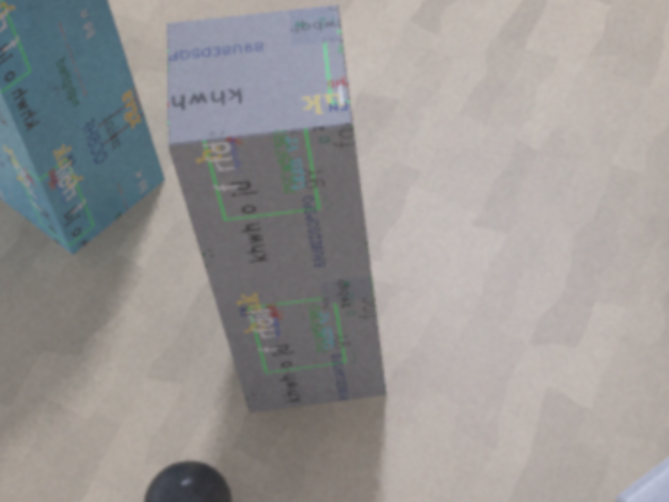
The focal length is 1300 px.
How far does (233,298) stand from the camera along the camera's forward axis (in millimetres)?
567

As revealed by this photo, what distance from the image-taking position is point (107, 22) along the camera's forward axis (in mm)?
639

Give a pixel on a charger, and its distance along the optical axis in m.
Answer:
(664, 499), 0.579 m

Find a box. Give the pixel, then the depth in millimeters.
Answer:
(278,202), 516 millimeters

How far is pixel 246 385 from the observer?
627 mm

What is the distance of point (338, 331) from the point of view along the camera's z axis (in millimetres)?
597

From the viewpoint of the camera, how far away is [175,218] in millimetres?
726

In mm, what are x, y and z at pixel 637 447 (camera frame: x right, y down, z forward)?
(146, 95, 617)

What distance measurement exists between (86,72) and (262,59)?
0.169 m

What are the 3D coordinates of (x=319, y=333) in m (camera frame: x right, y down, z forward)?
(-0.007, 0.038, 0.596)

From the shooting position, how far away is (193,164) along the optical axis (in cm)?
49.4

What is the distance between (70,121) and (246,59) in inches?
7.07

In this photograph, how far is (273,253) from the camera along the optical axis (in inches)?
21.40

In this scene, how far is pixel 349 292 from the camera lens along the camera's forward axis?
1.876ft
